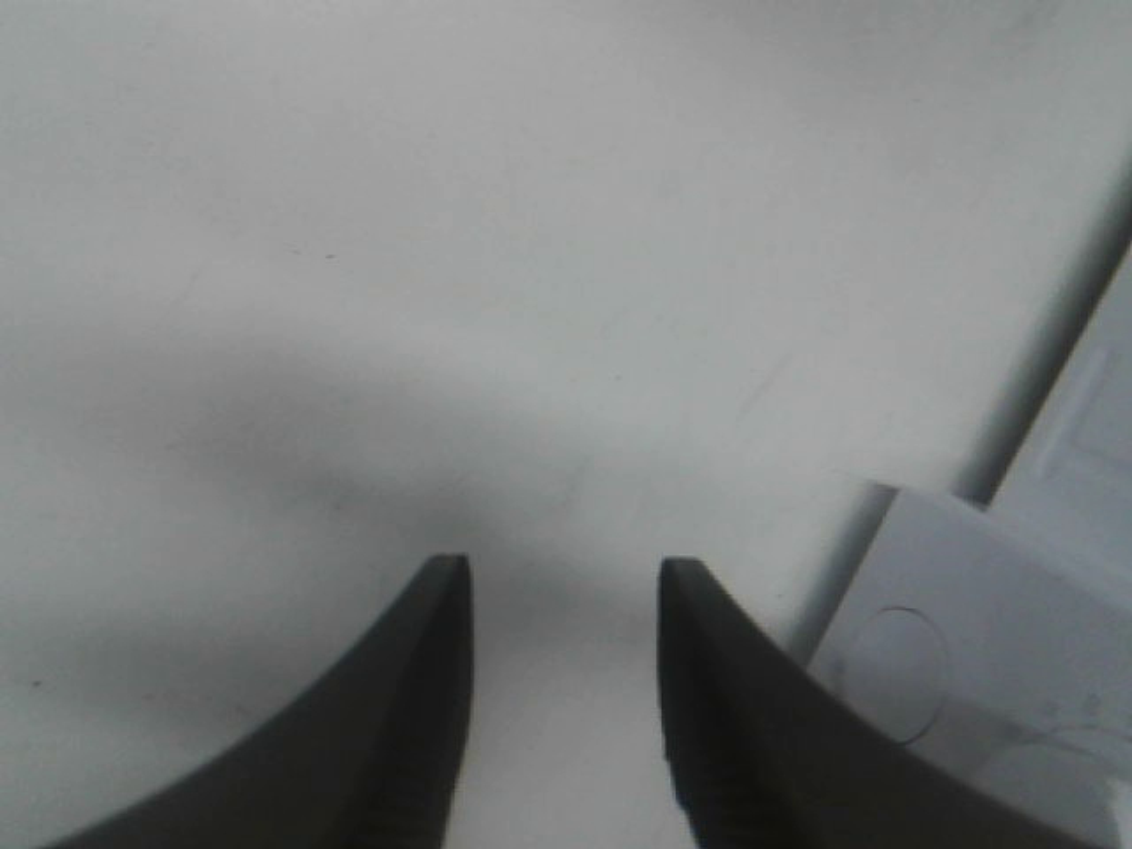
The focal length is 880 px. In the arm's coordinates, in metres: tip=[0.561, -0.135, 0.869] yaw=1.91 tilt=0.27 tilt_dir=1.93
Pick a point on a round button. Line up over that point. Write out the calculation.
Round button: at (894, 673)
Where the gripper would land: (440, 365)
Gap right in the image ≈ 0.120 m
Gap up in the image ≈ -0.090 m
Image right, in the arm's axes = (cos(yaw), sin(yaw)) = (cos(1.91), sin(1.91)) = (-0.333, 0.943)
Image up, in the arm's axes = (-sin(yaw), cos(yaw)) = (-0.943, -0.333)
Move = gap right × image right + gap up × image up = 0.120 × (-0.333, 0.943) + (-0.090) × (-0.943, -0.333) = (0.045, 0.143) m
Target = tip + move = (0.561, -0.135) + (0.045, 0.143) = (0.606, 0.008) m
Length of the move = √(0.045² + 0.143²) = 0.150 m
Already lined up (within 0.02 m)? 0.150 ≥ 0.02, so no
